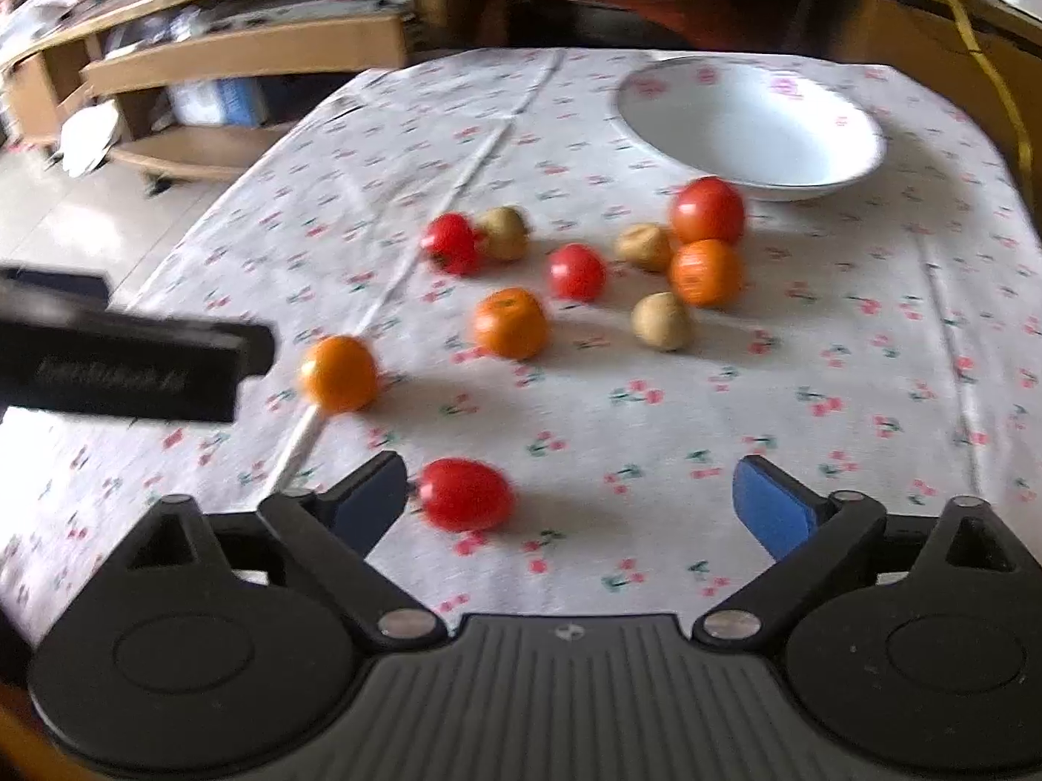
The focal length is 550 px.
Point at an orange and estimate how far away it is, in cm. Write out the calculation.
Position in the image: (509, 321)
Edge pixels: (475, 340), (543, 312)
Apparent size = sqrt((543 - 475)**2 + (340 - 312)**2) = 74 px
Real size ~ 3.2 cm
Distance from the camera = focal length * real size / apparent size = 550 * 3.2 / 74 = 23.8 cm
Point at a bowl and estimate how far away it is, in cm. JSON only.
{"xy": [780, 137], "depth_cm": 35.7}
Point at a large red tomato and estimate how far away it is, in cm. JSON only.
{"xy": [706, 210], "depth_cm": 26.0}
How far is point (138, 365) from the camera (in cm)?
8.7
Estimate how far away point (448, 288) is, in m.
0.275
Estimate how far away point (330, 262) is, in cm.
29.0
